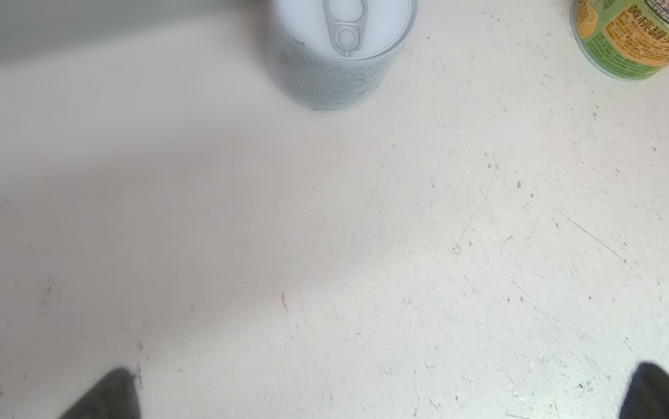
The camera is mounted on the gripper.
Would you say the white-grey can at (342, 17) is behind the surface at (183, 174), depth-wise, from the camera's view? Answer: nope
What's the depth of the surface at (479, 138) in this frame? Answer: Somewhere near 307 millimetres.
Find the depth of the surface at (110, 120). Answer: It's roughly 276 millimetres from the lens.
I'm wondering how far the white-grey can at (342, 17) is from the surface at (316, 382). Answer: Close to 163 millimetres.
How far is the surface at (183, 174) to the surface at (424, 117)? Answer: The distance is about 137 millimetres.
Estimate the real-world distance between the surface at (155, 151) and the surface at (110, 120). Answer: Just about 27 millimetres.
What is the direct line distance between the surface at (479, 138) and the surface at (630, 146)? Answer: Looks like 105 millimetres.
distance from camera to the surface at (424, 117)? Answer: It's about 304 millimetres away.
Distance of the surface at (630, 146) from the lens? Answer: Roughly 323 millimetres.
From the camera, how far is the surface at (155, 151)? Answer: I'd estimate 277 millimetres.
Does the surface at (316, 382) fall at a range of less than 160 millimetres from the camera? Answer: nope
